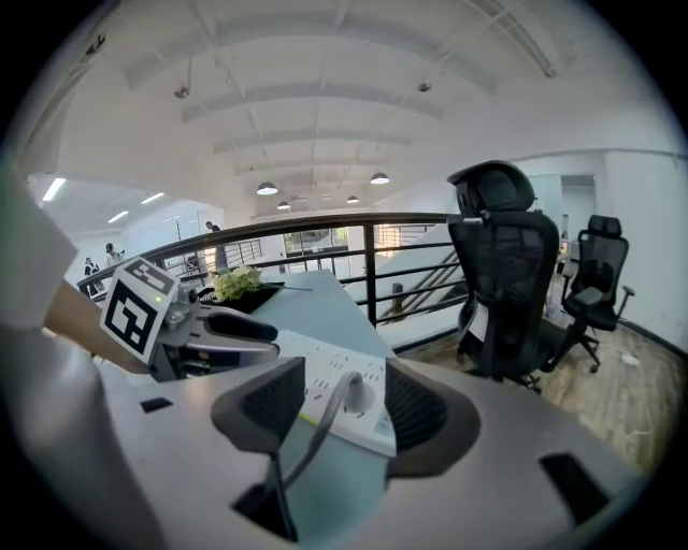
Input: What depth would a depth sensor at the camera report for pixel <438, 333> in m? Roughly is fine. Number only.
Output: 1.2
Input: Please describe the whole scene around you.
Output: You are over a light blue-grey table holding a white power strip and a plant, with another gripper carrying a black-and-white marker on the left. Beyond the table is a dark metal railing, and black mesh office chairs stand on a wood-look floor to the right. The large white room has a curved ceiling with hanging lamps, and a few people are visible in the distance on the left.
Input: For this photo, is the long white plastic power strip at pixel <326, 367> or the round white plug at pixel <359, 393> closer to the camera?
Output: round white plug
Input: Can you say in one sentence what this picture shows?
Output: A gripper's dark fingers are positioned over a white power strip with a plug in it on a table, with a second gripper to the left and office chairs to the right.
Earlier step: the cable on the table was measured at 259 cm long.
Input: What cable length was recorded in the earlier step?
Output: 259 cm
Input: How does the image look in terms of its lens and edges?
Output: It is a wide fisheye view with strong distortion and dark corners.
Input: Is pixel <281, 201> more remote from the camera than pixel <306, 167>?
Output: Yes
